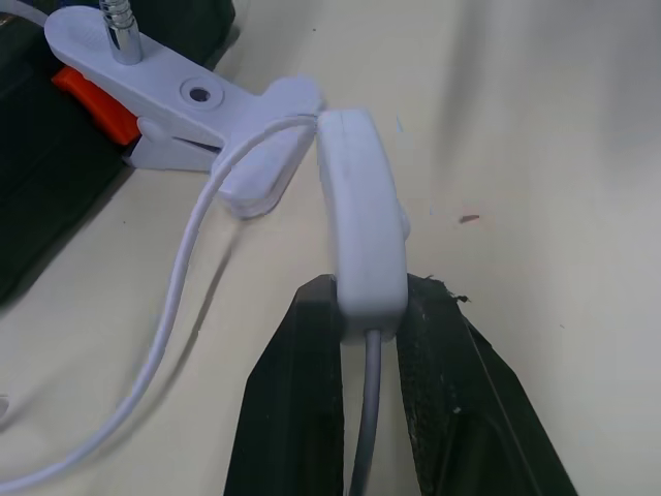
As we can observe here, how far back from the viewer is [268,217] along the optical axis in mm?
162

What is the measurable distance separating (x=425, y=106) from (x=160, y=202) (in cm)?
12.3

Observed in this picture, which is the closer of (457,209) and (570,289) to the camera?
(570,289)

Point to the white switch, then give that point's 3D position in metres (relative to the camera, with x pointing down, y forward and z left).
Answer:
(358, 217), at (-0.006, 0.083, -0.006)

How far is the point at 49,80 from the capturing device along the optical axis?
160 millimetres

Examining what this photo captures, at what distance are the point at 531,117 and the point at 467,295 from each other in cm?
7.8

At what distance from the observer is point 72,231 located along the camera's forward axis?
18.9 cm

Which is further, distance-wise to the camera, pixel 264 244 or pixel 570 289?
pixel 264 244

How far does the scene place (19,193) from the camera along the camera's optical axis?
0.164 meters

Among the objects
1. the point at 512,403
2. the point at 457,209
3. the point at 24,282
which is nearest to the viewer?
the point at 512,403

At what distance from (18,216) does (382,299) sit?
0.555ft

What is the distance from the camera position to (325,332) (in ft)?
0.239

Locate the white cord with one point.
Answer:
[184, 248]

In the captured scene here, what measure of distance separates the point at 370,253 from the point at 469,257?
0.064 metres

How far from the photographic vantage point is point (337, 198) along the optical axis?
8.5 cm

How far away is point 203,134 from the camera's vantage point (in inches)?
6.46

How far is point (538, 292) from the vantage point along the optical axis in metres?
0.119

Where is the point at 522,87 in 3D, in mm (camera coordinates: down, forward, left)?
(-65, 162, -77)

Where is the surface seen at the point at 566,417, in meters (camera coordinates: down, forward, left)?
(0.042, 0.101, -0.059)
